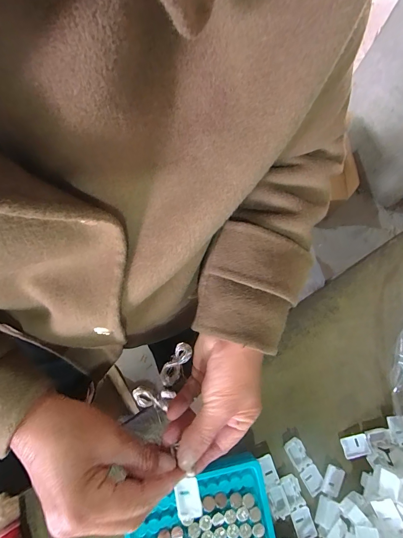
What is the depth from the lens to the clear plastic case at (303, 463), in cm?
30.7
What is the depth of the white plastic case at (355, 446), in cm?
32.1
